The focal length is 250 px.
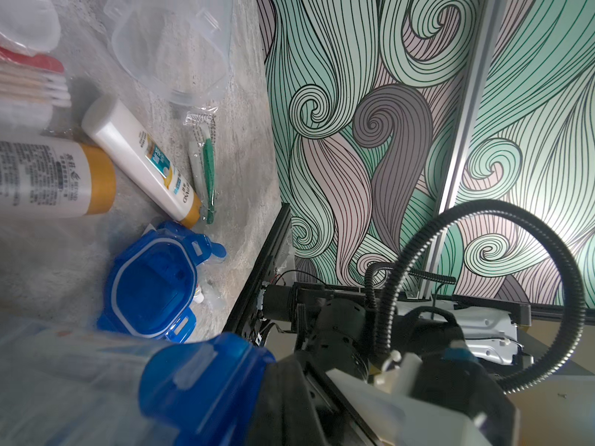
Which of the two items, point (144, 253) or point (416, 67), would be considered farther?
point (416, 67)

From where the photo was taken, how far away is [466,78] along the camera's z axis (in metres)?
0.544

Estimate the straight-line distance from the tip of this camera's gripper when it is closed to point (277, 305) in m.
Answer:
0.373

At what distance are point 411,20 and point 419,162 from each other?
27.1cm

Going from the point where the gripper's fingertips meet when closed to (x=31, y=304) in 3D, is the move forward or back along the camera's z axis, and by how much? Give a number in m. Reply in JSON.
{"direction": "forward", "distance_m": 0.028}

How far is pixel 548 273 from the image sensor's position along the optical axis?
2.359 feet

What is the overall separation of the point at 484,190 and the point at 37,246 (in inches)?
31.12

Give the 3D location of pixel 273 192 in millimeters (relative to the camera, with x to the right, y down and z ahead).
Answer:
(-55, -62, 553)

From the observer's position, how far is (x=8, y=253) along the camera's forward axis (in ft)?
0.366

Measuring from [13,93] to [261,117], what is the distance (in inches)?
14.22

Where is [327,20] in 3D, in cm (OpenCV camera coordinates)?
(5.9, -38.6, 52.3)

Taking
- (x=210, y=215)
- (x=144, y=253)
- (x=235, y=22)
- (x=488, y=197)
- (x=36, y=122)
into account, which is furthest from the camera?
(x=488, y=197)

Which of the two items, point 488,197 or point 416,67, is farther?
point 488,197

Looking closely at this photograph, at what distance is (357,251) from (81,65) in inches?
28.59

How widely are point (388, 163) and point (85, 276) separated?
63.4 cm

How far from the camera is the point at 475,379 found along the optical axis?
0.118 m

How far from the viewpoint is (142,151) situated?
16.5cm

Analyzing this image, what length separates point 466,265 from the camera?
750mm

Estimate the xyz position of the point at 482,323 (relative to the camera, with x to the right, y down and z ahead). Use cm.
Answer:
(23.6, 12.1, 33.6)

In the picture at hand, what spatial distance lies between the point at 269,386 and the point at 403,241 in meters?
0.731

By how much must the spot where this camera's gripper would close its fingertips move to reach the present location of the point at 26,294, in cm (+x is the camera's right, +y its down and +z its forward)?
(-13.5, -1.7, 2.5)

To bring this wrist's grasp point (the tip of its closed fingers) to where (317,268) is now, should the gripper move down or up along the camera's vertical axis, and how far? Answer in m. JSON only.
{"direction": "down", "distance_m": 0.091}

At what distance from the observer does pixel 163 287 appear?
0.639ft

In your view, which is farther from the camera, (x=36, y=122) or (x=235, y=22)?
(x=235, y=22)

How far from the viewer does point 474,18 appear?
49.9 cm

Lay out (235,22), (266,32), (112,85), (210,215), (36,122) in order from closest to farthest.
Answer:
(36,122)
(112,85)
(210,215)
(235,22)
(266,32)

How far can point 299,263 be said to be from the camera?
824 millimetres
